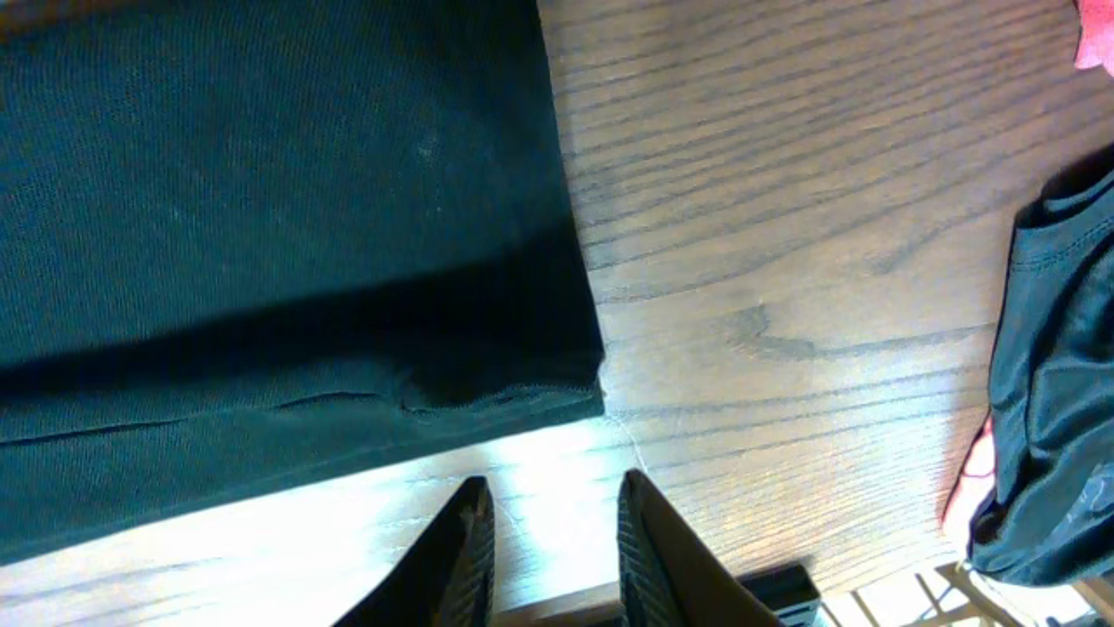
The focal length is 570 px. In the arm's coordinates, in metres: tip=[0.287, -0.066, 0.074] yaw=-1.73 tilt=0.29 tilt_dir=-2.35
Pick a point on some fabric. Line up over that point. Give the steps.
Fabric: at (300, 312)
Where the gripper would land: (484, 271)
Error right in the picture ≈ -0.052 m
Error up in the picture ≈ -0.007 m
Picture right, in the arm's axes = (cos(yaw), sin(yaw)) = (cos(-1.73), sin(-1.73)) = (-0.159, -0.987)
Picture up, in the arm's axes = (-sin(yaw), cos(yaw)) = (0.987, -0.159)
Move = error right · picture right + error up · picture up = -0.052 · (-0.159, -0.987) + (-0.007) · (0.987, -0.159) = (0.001, 0.052) m
New position = tip + move = (0.287, -0.066) + (0.001, 0.052) = (0.288, -0.014) m
Length of the move = √(0.001² + 0.052²) = 0.052 m
Already lined up (within 0.02 m)? 0.052 ≥ 0.02, so no
